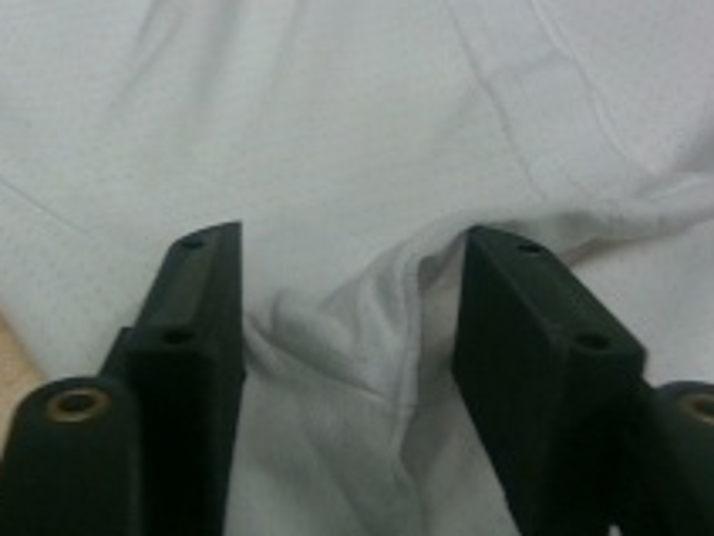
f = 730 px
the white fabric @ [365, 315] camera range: 101 mm
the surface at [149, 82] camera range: 141 mm
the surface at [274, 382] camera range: 98 mm
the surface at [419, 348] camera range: 99 mm
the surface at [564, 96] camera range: 142 mm
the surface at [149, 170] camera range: 134 mm
